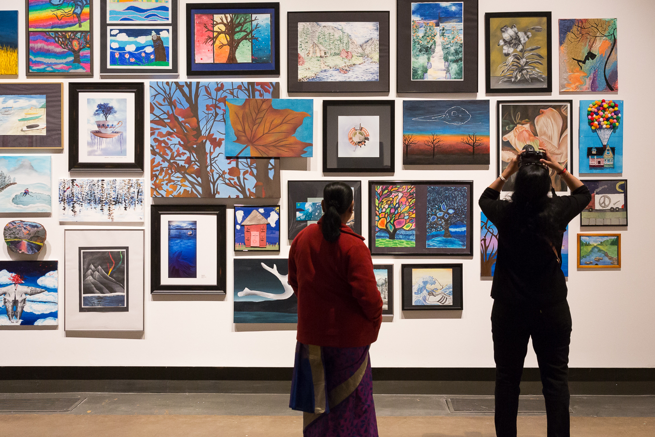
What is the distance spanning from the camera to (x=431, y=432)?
13.3ft

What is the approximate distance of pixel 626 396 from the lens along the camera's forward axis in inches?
195

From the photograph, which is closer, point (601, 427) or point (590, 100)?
point (601, 427)

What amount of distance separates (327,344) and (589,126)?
10.2 feet

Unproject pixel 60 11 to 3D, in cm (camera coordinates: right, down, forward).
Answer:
(-214, -166, 478)

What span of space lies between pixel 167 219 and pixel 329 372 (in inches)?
89.2

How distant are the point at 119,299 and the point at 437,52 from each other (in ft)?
10.6

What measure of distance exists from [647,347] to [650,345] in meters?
0.03

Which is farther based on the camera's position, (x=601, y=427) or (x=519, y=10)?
(x=519, y=10)

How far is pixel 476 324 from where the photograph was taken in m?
5.02

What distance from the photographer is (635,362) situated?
5086 millimetres

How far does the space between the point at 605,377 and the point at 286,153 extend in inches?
122

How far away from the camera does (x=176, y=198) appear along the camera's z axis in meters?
4.86

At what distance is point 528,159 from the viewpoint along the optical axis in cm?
336

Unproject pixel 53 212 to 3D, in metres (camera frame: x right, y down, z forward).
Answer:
(-2.22, -0.05, 4.80)

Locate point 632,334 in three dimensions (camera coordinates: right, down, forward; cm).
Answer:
(241, 93, 509)

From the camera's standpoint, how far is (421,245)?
4.99 meters

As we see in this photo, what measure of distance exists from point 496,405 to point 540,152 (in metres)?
1.40

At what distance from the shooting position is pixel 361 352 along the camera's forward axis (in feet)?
10.5

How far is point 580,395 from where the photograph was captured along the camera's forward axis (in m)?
4.94
